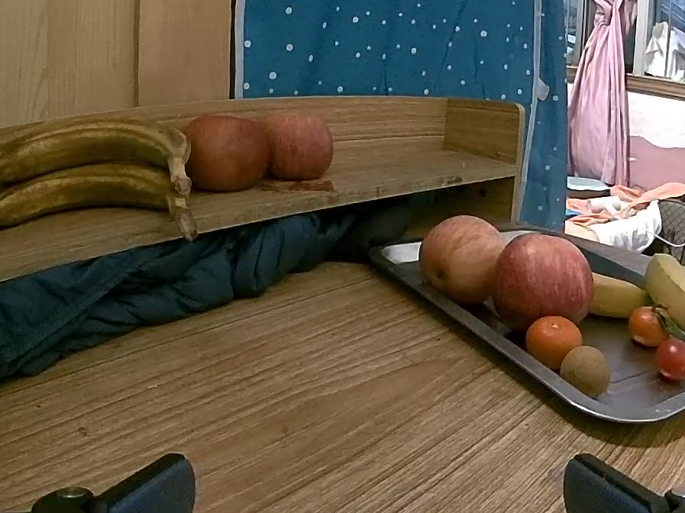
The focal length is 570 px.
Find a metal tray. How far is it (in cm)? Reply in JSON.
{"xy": [621, 407], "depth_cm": 26.4}
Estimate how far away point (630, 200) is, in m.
2.244
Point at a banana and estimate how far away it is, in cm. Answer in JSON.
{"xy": [120, 182], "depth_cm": 36.0}
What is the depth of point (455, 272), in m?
0.379
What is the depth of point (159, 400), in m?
0.279
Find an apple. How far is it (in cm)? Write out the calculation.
Pixel: (544, 275)
Opposite edges: (493, 286), (591, 271)
Size in pixels = √((591 − 493)² + (286 − 271)²) = 99 px
Physical size ≈ 6.1 cm
Depth = focal length × physical size ÷ size in pixels = 570 × 6.1 ÷ 99 = 35.1 cm
